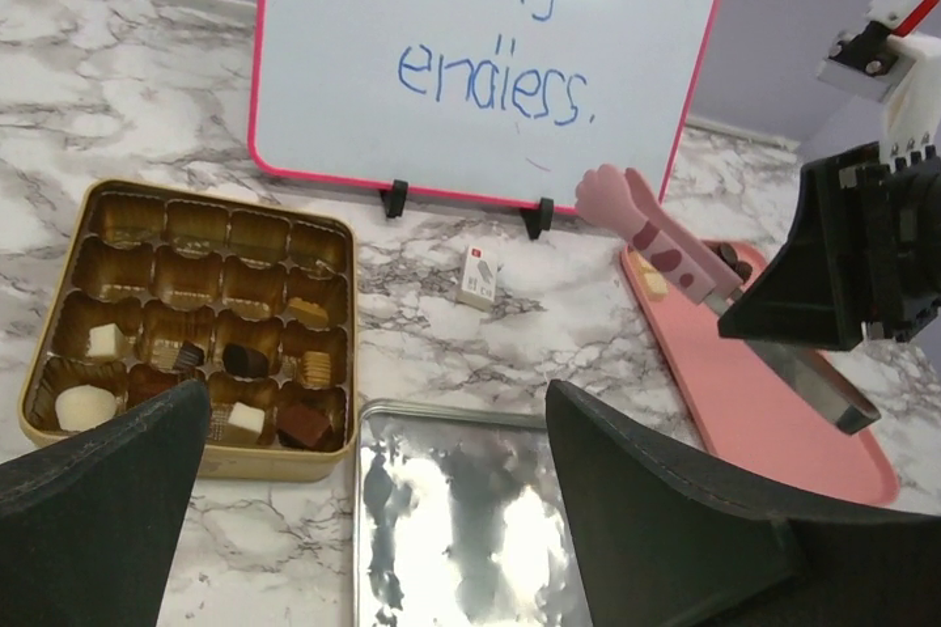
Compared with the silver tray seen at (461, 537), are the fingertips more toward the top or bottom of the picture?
Top.
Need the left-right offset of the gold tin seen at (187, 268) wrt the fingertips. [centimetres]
Left: 14 centimetres.
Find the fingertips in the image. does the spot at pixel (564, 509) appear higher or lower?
Lower.
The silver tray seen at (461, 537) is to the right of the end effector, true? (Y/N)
Y.
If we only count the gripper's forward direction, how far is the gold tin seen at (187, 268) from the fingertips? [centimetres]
~19 centimetres.
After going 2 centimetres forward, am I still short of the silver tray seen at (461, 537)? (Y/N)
Y.
